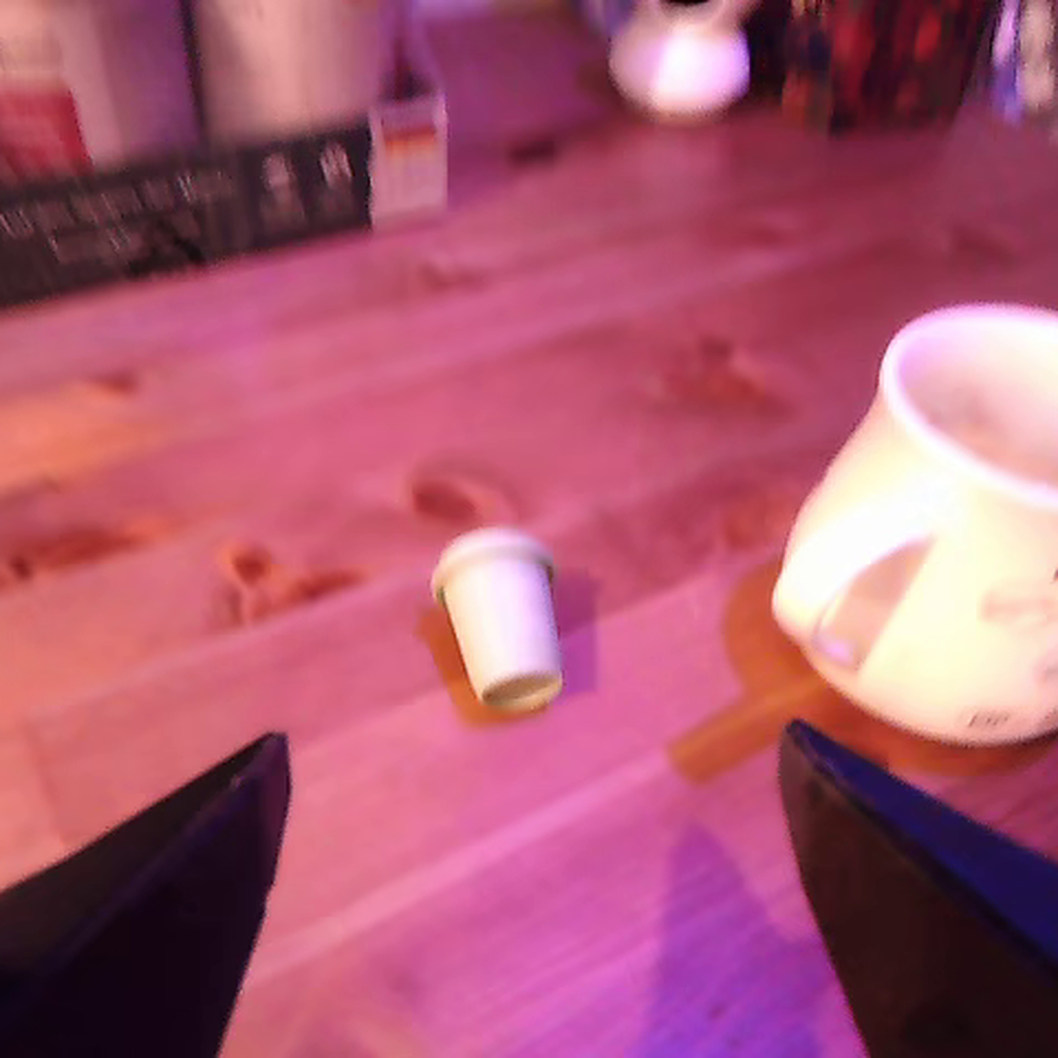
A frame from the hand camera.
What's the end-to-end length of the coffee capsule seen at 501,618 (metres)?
0.050
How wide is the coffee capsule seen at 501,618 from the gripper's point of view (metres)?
0.028
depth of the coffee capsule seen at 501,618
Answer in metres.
0.263
